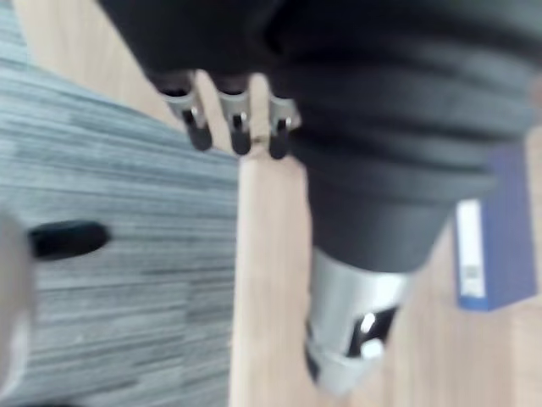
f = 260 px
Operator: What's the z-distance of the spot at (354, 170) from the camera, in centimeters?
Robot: 6.0 cm.
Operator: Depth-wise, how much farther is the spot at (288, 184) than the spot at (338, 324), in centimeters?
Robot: Around 58.9 cm deeper.
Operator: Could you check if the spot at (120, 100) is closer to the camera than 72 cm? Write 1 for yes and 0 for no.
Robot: 1
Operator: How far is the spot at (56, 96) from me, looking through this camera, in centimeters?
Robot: Somewhere near 48.8 cm.
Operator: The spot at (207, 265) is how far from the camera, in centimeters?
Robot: About 61.6 cm.
